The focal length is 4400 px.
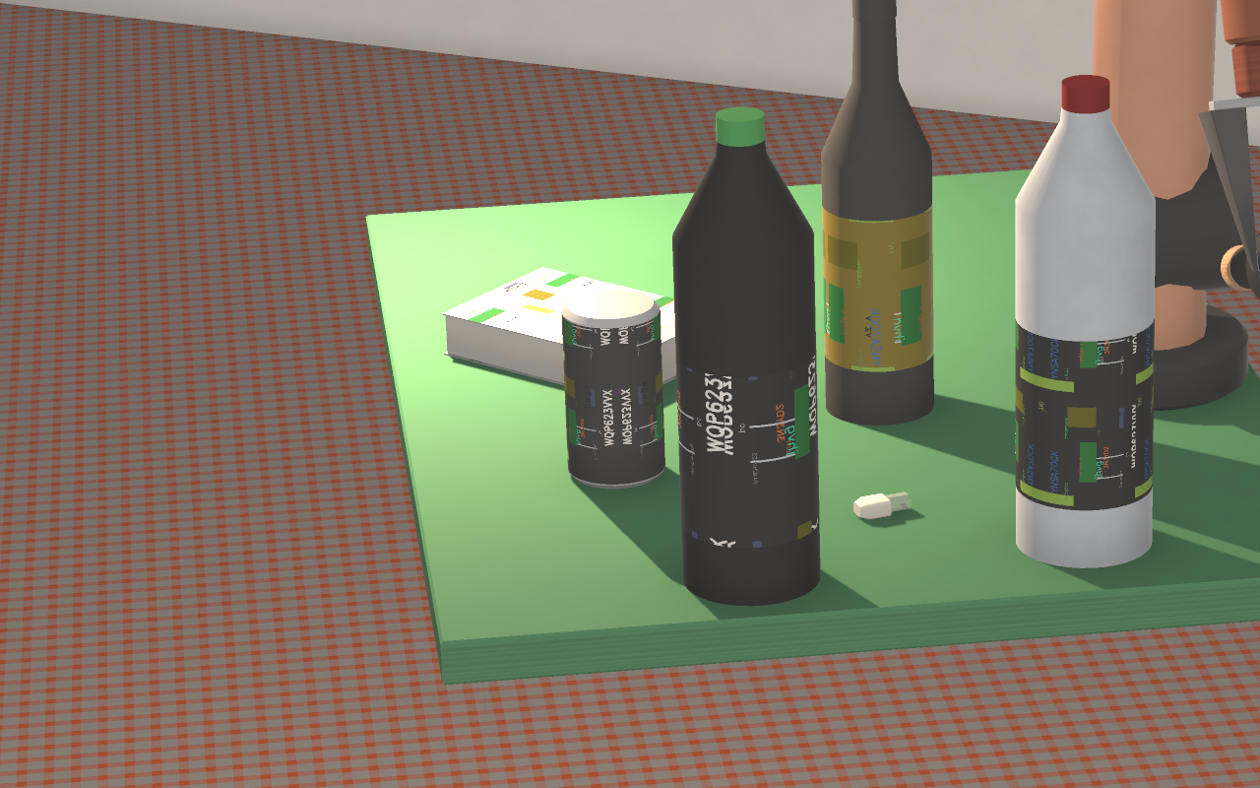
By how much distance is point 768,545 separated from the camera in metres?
2.762

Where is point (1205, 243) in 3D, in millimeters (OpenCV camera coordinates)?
(397, -103, 3034)

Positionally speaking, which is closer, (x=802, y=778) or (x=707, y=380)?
(x=707, y=380)

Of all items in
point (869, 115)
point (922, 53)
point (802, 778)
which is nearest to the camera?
point (869, 115)

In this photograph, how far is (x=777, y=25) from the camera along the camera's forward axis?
6717mm

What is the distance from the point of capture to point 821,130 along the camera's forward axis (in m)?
6.571

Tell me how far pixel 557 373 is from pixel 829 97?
11.880 feet

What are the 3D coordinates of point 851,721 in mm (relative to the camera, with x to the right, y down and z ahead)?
(237, 349, 4696)

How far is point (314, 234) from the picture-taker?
6.211 m

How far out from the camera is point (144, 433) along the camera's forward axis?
18.147 feet

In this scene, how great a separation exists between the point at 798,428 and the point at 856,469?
0.239 m

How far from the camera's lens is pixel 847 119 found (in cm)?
299.3

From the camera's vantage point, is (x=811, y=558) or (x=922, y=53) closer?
(x=811, y=558)

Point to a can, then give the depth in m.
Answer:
(613,388), 2.930 m

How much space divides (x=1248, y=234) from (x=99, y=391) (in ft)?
10.146

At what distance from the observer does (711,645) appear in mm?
2762

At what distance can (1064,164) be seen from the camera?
273.7 cm

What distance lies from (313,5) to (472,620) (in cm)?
439.4
